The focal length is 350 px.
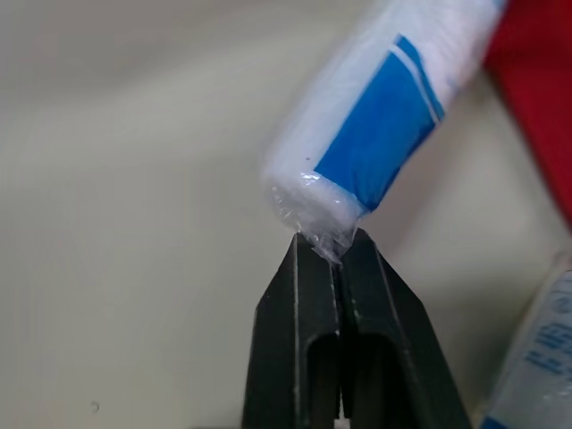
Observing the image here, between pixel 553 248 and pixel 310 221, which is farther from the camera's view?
pixel 553 248

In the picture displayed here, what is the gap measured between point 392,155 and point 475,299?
0.189ft

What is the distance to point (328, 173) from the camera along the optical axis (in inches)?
2.95

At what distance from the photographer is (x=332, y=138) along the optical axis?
7.7cm

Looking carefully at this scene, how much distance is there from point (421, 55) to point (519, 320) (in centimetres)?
8.4

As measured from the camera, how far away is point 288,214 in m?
0.08

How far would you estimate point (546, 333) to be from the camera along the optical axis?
0.308 ft

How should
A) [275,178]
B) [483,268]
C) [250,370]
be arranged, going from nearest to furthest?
[250,370] → [275,178] → [483,268]

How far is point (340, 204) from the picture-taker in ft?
0.24

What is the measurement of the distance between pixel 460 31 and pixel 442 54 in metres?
0.01

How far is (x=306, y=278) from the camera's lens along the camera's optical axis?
0.07 metres

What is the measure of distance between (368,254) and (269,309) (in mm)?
24

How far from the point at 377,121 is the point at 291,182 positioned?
24mm

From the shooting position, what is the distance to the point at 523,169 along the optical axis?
0.12 m

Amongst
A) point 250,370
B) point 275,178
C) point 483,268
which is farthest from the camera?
point 483,268

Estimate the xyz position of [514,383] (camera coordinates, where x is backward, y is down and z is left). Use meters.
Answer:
(-0.091, 0.044, -0.060)

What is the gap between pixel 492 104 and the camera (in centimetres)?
11.8

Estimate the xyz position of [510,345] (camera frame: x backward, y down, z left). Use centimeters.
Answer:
(-10.3, 3.9, -6.7)

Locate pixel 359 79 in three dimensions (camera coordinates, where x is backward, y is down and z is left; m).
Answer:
(-0.082, -0.032, -0.017)

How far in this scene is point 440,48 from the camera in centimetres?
8.7

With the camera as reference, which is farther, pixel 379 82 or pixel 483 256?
pixel 483 256

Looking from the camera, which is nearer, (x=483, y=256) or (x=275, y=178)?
(x=275, y=178)

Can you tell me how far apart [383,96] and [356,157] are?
1.7cm
